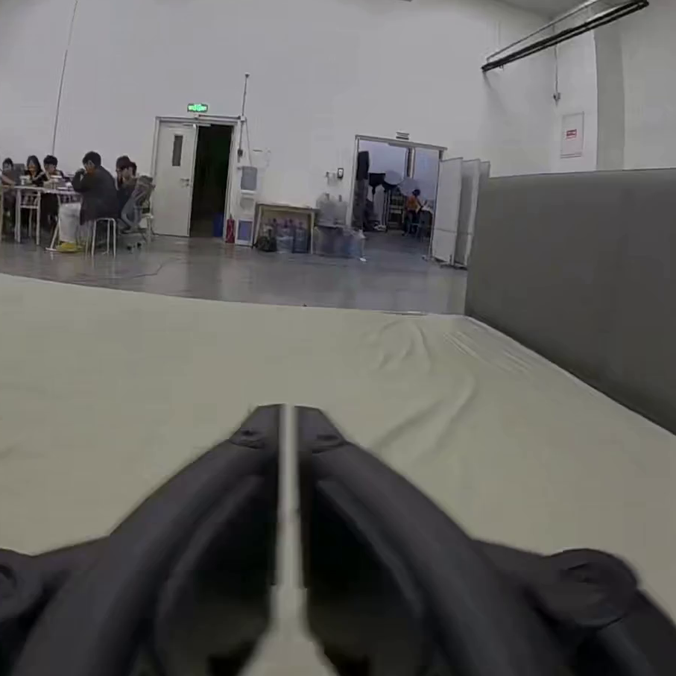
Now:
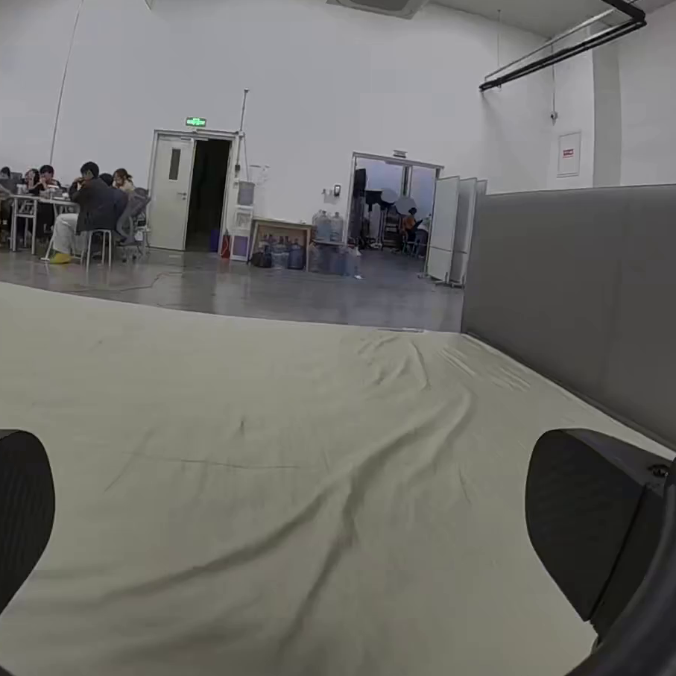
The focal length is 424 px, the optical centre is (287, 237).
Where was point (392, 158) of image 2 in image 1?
[395, 140]
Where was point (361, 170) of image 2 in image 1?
[363, 152]
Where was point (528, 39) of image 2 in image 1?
[530, 19]
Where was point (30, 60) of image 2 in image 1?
[29, 51]
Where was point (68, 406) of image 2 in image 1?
[81, 397]
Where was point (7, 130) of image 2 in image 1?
[9, 121]
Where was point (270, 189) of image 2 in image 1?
[273, 173]
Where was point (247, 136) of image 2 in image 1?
[248, 120]
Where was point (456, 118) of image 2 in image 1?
[457, 100]
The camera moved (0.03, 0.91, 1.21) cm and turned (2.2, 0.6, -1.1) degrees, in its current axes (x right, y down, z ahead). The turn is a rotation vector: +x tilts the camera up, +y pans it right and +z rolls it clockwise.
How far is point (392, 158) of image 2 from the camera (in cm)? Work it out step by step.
Match in image 1: (395, 140)
Lens distortion: small
Corrected for the turn = (395, 140) rotated by (-2.2, -0.6, 1.1) degrees = (391, 159)
Parallax in x = 391 - 392 = -1 px, too small to triangulate
Depth ≈ 756.3 cm
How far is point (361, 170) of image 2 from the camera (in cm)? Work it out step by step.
Match in image 1: (363, 152)
Lens distortion: small
Corrected for the turn = (363, 152) rotated by (-2.2, -0.6, 1.1) degrees = (359, 170)
Parallax in x = 359 - 361 = -2 px, too small to triangulate
Depth ≈ 794.1 cm
